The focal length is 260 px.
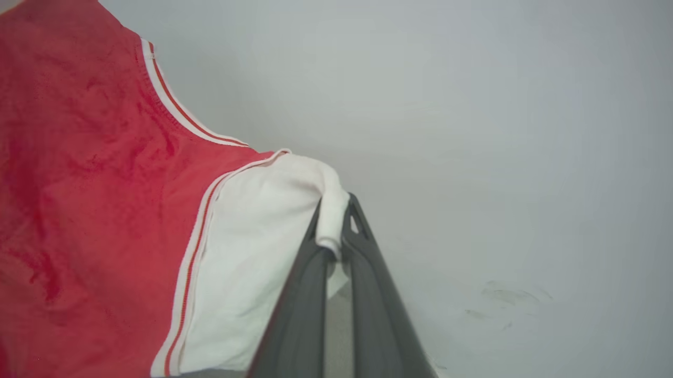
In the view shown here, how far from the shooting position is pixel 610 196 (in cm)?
32.3

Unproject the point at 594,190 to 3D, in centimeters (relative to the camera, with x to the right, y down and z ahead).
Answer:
(35.0, 0.6, 32.6)

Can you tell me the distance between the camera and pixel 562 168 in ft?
1.058

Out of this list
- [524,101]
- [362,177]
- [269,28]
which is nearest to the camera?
[524,101]

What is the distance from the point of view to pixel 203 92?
1.418 feet

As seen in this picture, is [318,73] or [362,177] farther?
[362,177]

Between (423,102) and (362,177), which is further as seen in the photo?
(362,177)

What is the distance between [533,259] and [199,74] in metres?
0.630

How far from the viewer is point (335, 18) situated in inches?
12.29

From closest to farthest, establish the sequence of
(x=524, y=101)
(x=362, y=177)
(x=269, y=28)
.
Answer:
1. (x=524, y=101)
2. (x=269, y=28)
3. (x=362, y=177)

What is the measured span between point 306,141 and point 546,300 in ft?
1.692

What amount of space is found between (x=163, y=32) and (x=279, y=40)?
206 mm

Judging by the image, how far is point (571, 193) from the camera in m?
0.337

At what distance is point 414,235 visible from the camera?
18.10 inches

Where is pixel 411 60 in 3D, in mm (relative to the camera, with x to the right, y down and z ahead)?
(95, -156, 312)

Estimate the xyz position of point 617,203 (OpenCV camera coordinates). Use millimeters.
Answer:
(384, 23, 325)

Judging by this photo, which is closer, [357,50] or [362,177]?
[357,50]

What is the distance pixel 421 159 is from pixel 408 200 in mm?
78

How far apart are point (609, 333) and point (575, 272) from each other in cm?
16.7

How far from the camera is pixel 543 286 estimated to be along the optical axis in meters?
0.433

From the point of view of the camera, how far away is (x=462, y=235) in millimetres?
427

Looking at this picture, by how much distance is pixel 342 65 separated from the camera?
34.0 cm

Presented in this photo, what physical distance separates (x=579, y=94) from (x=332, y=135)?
0.305 meters
